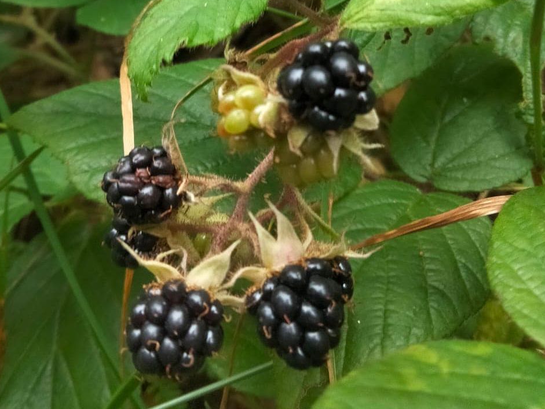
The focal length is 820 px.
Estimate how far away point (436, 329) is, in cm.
16.4
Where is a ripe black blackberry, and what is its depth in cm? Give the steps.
Position in the image: (303, 310)
Opposite edges: (278, 354), (337, 256)
Span in the image = sqrt((337 - 278)**2 + (354 - 256)**2) = 114 px
Physical span ~ 2.0 cm
Depth = focal length * physical span / span in the image = 820 * 2.0 / 114 = 14.4 cm
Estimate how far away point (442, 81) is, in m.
0.21
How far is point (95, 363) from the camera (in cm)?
21.1
